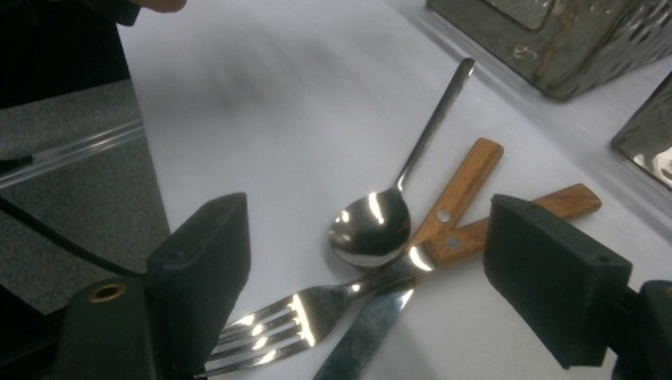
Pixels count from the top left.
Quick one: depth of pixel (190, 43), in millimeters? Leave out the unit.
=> 274
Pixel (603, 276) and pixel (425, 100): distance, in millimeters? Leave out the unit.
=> 182
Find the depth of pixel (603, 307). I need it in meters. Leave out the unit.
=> 0.067
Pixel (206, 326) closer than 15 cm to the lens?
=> yes
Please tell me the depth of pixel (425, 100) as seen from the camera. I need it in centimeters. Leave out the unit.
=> 23.0
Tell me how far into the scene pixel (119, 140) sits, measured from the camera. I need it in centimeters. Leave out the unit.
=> 112.8
